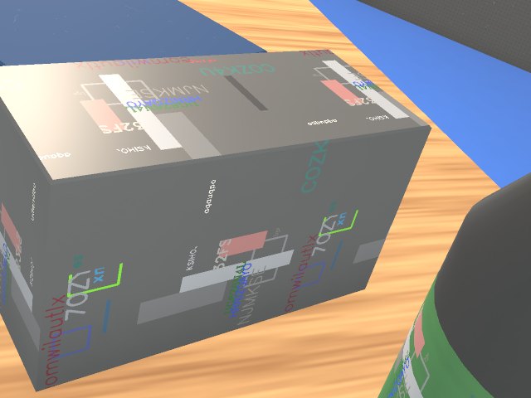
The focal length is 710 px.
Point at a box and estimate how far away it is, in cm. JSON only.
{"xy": [187, 199], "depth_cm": 19.9}
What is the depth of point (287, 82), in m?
0.25
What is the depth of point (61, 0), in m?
0.33
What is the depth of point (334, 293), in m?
0.28
